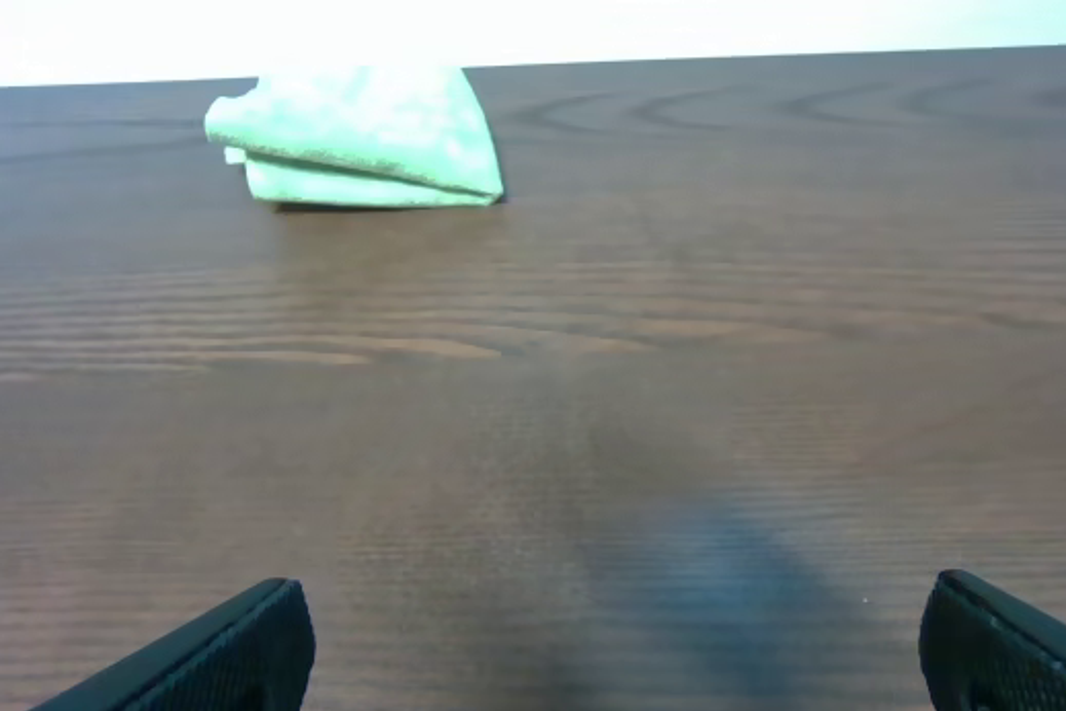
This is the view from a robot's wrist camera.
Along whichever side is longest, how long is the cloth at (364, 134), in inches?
The longest measurement of the cloth at (364, 134) is around 6.1 inches.
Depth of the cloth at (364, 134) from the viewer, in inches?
The camera is separated from the cloth at (364, 134) by 14.7 inches.
